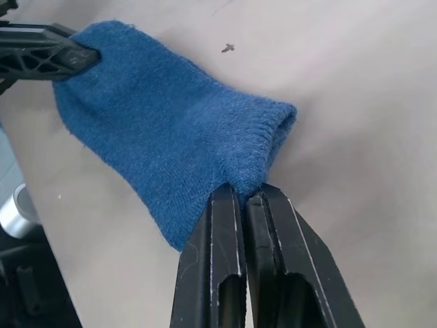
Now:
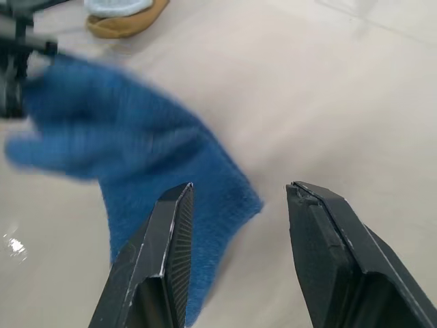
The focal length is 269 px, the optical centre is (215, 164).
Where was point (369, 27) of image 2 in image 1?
out of view
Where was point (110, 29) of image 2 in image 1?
out of view
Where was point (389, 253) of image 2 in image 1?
on the gripper
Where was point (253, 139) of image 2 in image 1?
[387, 67]
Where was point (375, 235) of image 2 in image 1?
on the gripper
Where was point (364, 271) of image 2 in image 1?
on the gripper
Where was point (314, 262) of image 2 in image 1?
on the gripper
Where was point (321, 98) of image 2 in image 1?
out of view
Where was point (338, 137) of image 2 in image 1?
out of view
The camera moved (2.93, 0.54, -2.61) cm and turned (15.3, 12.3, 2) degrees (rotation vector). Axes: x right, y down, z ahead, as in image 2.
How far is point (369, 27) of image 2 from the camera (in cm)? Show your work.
Match in image 1: out of view, so can't triangulate
Depth: about 22.8 cm
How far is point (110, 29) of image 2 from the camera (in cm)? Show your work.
Match in image 1: out of view, so can't triangulate
Depth: about 27.0 cm
